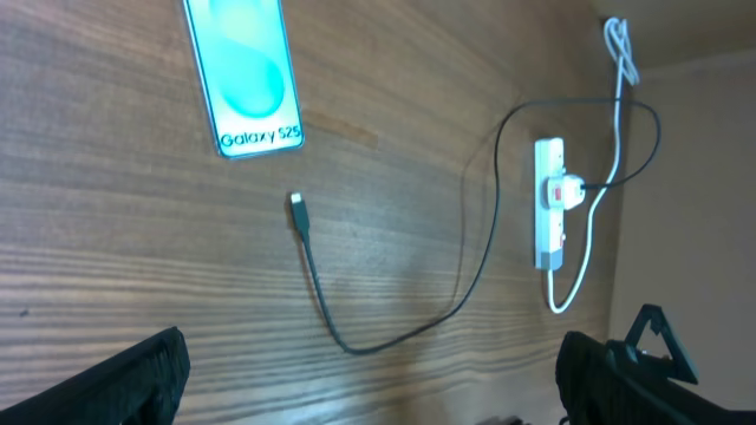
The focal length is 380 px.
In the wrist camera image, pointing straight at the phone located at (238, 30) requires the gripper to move up.
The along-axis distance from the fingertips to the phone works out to twenty-three centimetres.
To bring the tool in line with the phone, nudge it left.
